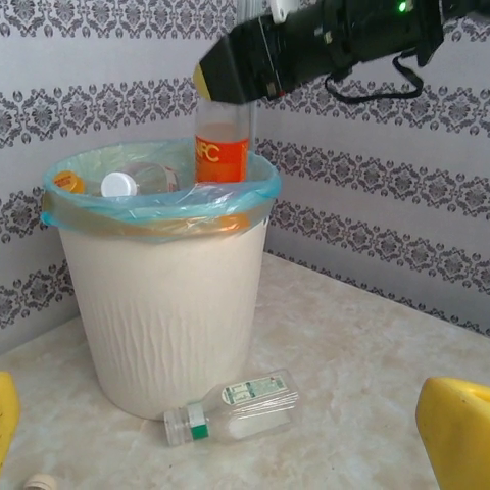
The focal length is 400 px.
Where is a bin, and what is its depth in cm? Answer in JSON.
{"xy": [165, 265], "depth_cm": 40.1}
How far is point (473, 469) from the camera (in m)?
0.07
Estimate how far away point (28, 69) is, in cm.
53.7
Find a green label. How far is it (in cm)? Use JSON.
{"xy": [245, 392], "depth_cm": 47.8}
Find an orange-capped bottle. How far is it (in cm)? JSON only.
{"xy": [223, 123], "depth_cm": 38.9}
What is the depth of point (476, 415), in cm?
7.5
